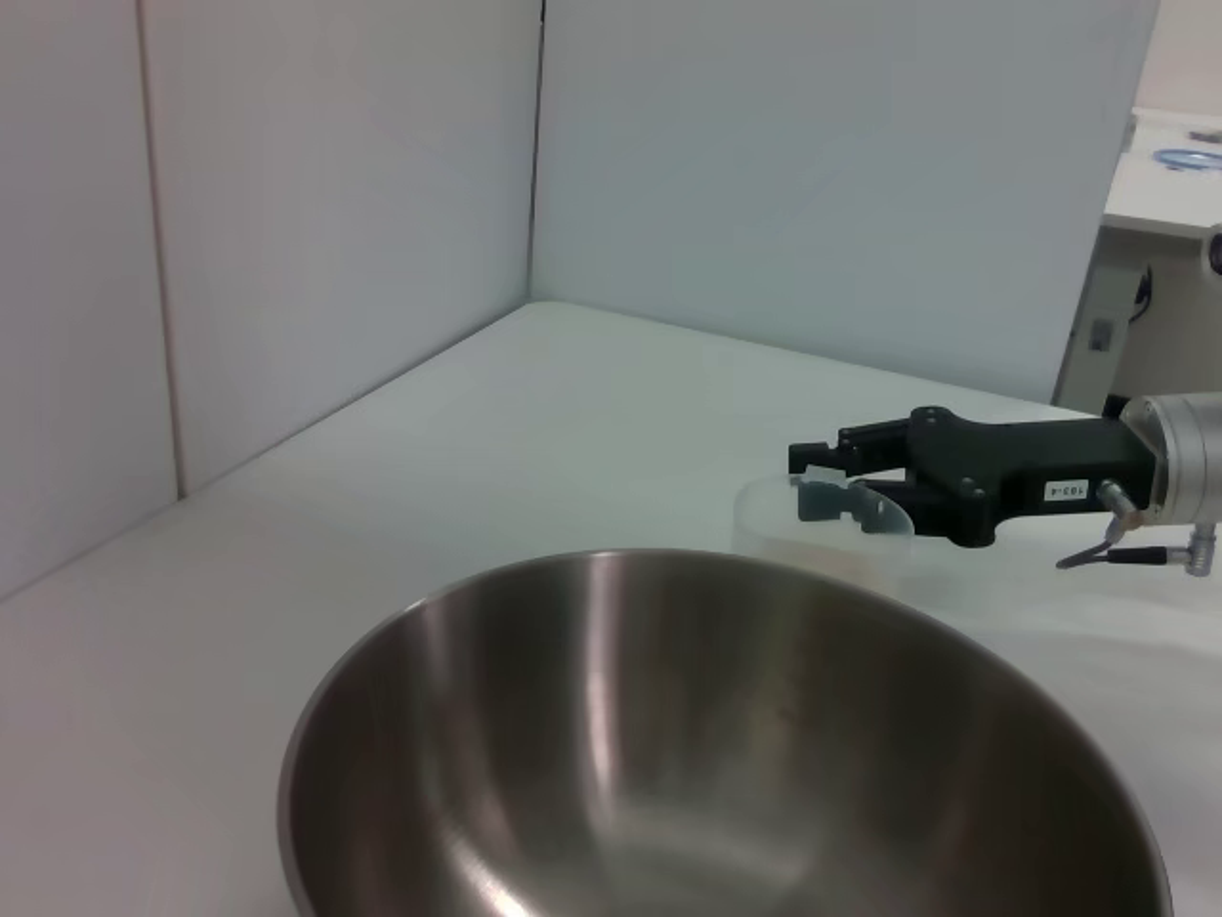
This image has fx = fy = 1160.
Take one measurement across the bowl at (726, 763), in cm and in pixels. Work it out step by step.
Real size ≈ 22.6 cm
Opposite edges: (294, 733), (1083, 733)
Size in pixels = 1083 - 294 = 789 px
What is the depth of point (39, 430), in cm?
49.4
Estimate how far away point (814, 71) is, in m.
0.78
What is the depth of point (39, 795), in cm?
40.3
